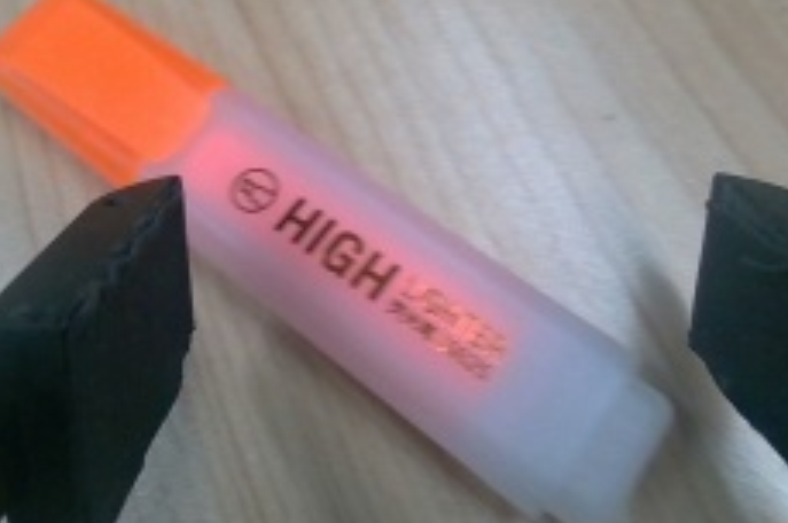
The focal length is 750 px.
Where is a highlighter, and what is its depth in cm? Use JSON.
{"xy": [486, 363], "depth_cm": 9.9}
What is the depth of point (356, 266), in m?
0.106
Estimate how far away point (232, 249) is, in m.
0.112
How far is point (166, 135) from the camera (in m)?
0.118
